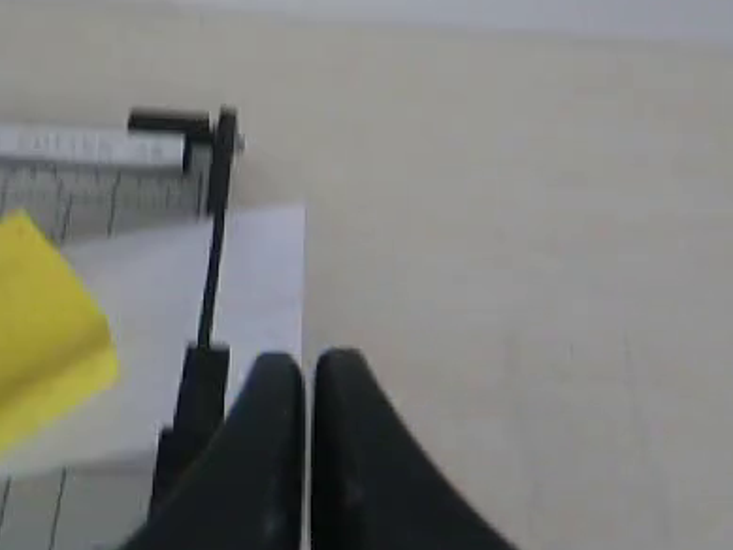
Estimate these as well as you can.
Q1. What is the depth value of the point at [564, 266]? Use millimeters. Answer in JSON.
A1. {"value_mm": 488}

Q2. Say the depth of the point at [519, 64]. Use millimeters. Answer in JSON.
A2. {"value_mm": 562}

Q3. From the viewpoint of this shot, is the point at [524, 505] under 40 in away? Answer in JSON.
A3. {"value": true}

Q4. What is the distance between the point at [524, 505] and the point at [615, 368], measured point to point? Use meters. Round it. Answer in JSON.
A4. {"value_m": 0.08}

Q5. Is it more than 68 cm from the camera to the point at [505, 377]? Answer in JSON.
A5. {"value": false}

